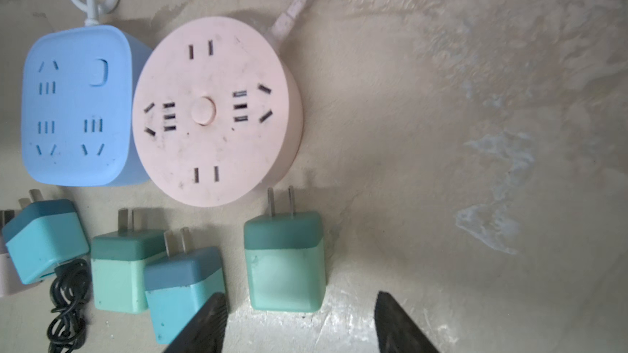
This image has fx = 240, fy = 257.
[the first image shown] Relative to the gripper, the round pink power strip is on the left.
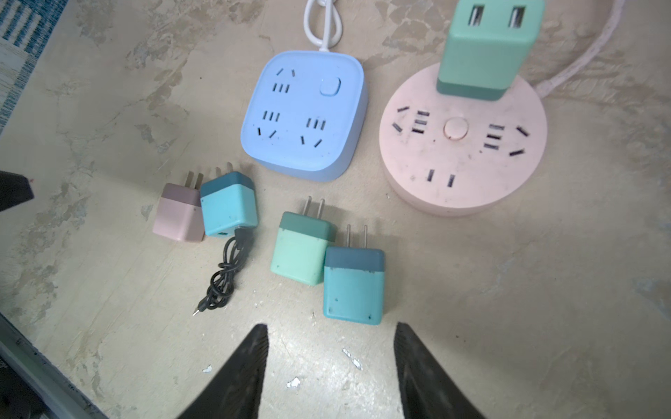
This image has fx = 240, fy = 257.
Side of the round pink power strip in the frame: right.
